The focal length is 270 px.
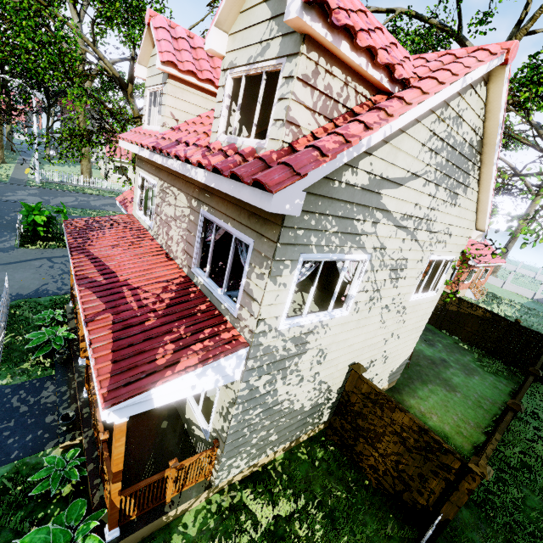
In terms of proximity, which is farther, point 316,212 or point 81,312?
point 81,312

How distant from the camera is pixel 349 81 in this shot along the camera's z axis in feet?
12.9

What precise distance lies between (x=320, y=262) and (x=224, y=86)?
3496mm

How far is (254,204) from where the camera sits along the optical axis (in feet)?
10.9

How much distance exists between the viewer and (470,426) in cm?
961

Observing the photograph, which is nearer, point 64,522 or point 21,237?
point 64,522

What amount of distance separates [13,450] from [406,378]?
12.4m

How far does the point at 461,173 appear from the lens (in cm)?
639

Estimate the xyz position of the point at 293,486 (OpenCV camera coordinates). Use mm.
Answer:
(500, 4970, 6273)

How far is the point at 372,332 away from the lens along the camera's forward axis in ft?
23.4

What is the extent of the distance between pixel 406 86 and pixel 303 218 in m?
2.64

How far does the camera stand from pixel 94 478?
516cm

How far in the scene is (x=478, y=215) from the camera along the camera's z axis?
8.14 m

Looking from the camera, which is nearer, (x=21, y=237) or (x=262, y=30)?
(x=262, y=30)

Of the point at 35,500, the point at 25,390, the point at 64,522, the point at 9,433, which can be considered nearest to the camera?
the point at 64,522

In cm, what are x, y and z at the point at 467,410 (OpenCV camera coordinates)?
(753, 532, 1041)

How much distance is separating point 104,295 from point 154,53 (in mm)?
6804

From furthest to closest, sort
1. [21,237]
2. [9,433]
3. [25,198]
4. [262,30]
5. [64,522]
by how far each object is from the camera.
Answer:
1. [25,198]
2. [21,237]
3. [9,433]
4. [64,522]
5. [262,30]

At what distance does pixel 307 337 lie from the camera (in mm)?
5297

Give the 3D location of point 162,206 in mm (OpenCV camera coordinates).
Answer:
(-2965, -1765, 7383)

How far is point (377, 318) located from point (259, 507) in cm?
496

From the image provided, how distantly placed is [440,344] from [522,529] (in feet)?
31.1

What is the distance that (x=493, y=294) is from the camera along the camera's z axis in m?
29.9
